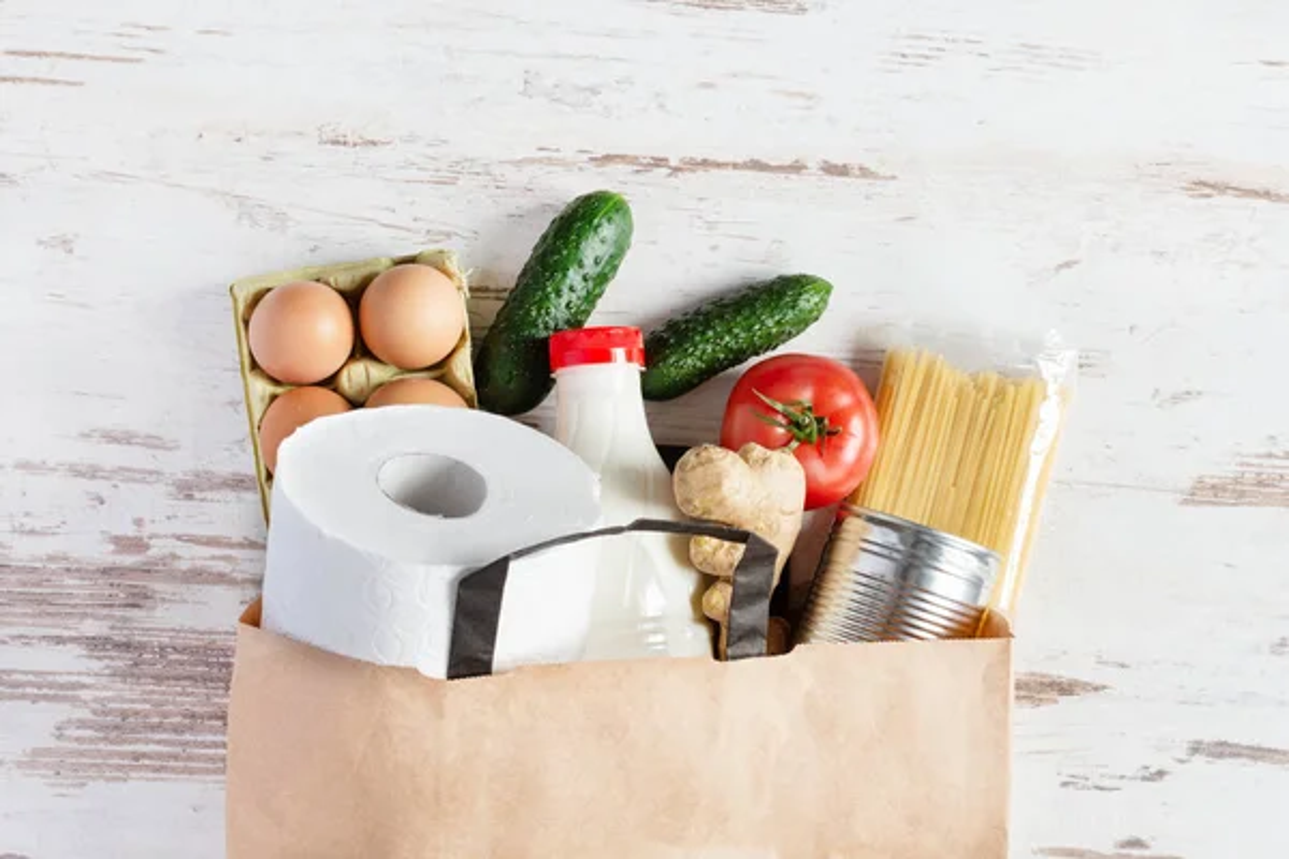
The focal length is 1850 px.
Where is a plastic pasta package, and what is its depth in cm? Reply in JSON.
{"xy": [972, 445], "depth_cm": 77.6}
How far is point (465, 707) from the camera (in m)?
0.669
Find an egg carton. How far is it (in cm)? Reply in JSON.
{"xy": [359, 359], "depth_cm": 76.3}
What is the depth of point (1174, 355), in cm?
82.0
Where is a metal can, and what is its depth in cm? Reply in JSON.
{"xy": [894, 583], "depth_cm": 74.7}
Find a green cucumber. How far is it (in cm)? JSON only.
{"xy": [551, 299], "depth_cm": 75.4}
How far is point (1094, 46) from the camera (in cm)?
79.8
